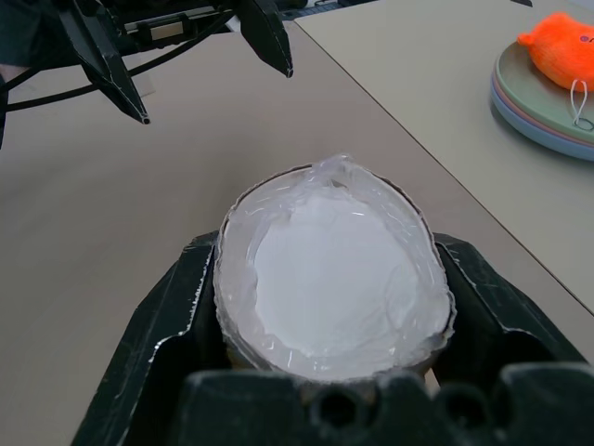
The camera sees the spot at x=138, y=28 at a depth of 7.2 inches.
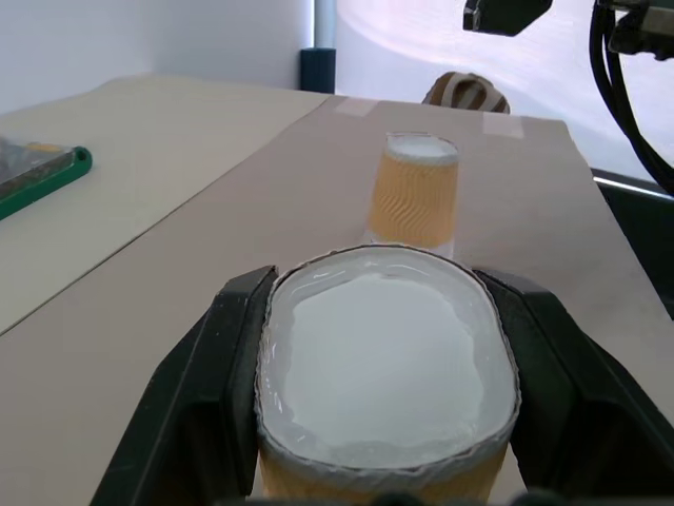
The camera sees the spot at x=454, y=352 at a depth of 2.8 inches.
